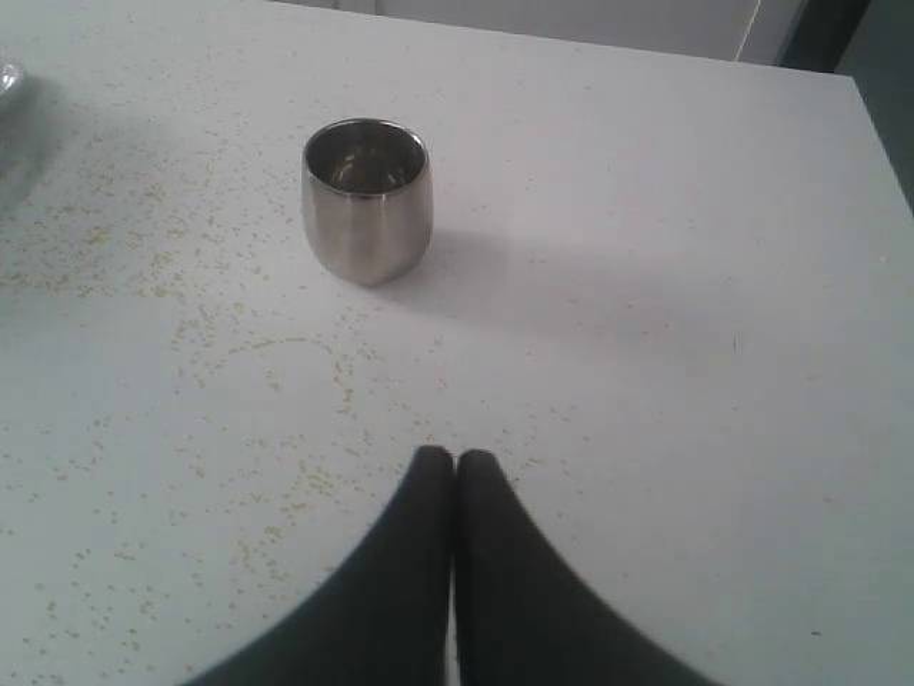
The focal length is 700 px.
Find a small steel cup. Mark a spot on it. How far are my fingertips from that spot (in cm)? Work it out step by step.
Where the fingertips would meet: pixel (452, 500), depth ~ 12.0 cm
Small steel cup: pixel (366, 175), depth ~ 41.8 cm
Ahead = object depth - fingertip depth = 41.8 - 12.0 = 29.8 cm
Right of the fingertips ~ -5.2 cm
Down from the fingertips ~ -11.4 cm
Distance = sqrt(ahead**2 + right**2 + down**2) = sqrt(29.8**2 + (-5.2)**2 + (-11.4)**2) = 32.3 cm
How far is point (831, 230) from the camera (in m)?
0.476
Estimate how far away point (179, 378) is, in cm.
37.3
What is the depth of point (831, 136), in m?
0.547
